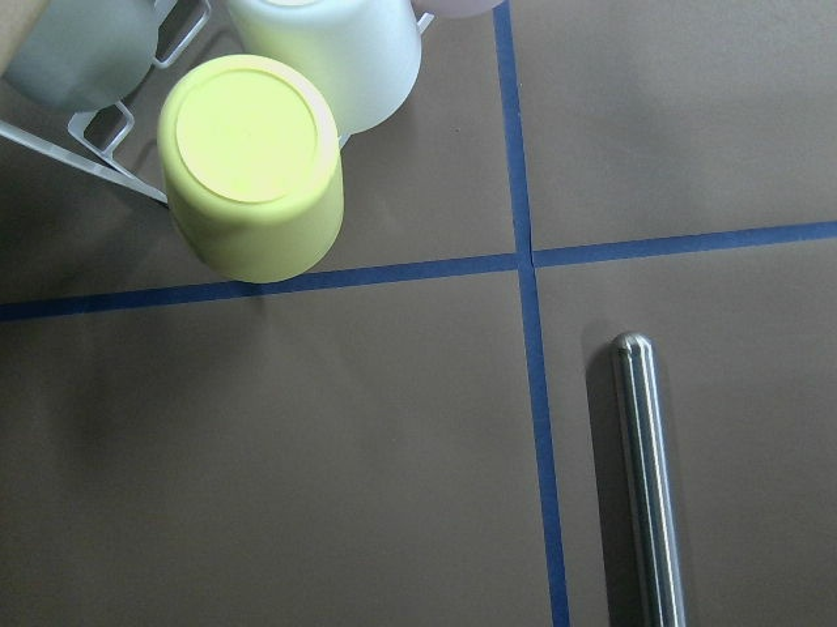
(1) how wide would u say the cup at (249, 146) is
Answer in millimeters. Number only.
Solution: 55
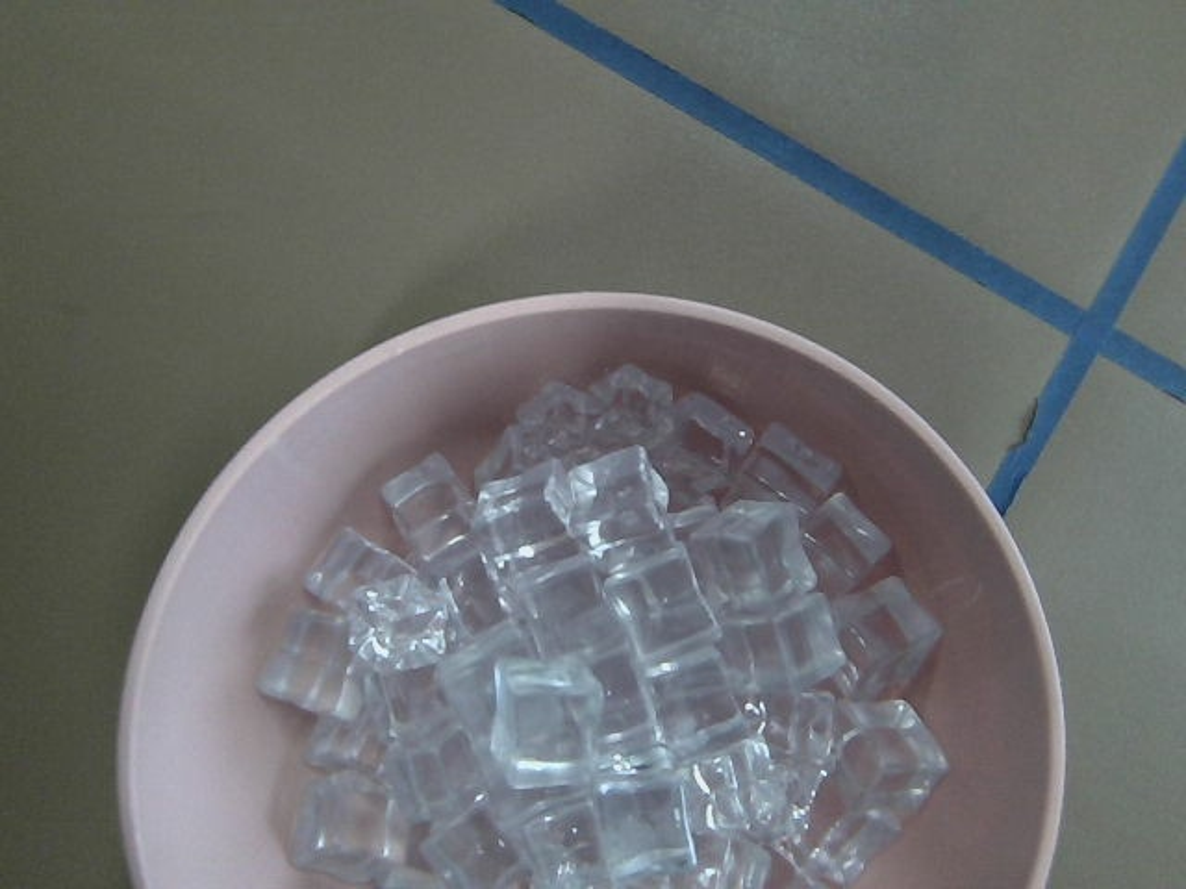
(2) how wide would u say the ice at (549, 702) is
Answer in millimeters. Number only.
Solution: 27
